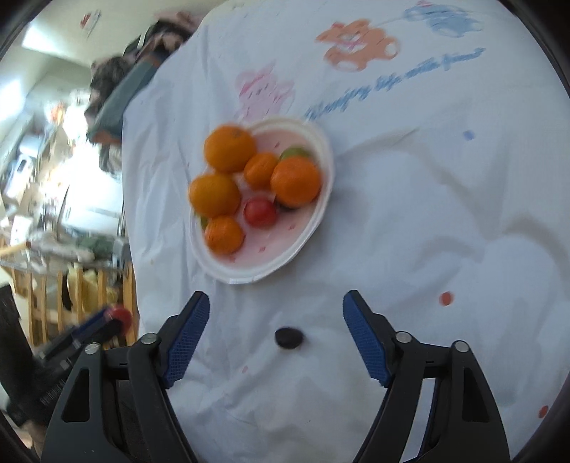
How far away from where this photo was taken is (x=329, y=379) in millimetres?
147

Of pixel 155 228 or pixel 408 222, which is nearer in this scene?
pixel 408 222

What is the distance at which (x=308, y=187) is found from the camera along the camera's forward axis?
17.6cm

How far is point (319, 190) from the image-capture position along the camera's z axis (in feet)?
0.608

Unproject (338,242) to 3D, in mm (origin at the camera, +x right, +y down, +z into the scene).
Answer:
(52, 4, 179)

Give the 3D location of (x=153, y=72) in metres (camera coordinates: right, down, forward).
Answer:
(-0.443, -0.590, 0.525)

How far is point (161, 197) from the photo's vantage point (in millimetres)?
349

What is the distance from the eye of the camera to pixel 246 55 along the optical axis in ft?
1.065

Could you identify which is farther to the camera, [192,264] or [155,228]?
[155,228]

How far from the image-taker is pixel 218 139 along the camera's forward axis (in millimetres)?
226

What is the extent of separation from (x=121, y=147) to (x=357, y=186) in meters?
0.575

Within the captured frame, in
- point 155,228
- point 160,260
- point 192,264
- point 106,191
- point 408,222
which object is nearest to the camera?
point 408,222

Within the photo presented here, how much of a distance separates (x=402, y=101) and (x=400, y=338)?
0.675 feet

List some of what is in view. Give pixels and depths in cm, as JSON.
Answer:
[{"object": "small dark round fruit", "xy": [289, 337], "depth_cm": 17.6}]

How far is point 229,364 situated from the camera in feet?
0.693

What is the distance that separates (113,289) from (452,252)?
7.074ft

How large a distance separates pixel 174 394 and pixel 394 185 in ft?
1.210

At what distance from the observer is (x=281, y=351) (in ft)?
0.604
